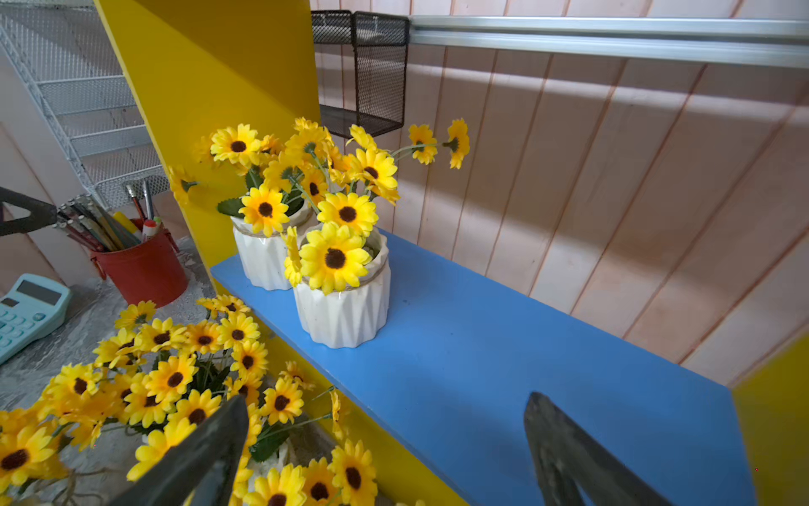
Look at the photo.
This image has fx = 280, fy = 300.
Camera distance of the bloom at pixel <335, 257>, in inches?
I'd estimate 6.2 in.

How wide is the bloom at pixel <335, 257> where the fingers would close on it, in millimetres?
About 33 mm.

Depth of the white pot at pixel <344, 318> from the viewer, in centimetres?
Looks like 24.1 cm.

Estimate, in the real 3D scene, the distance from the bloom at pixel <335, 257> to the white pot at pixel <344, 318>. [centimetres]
It's about 9.9 cm.

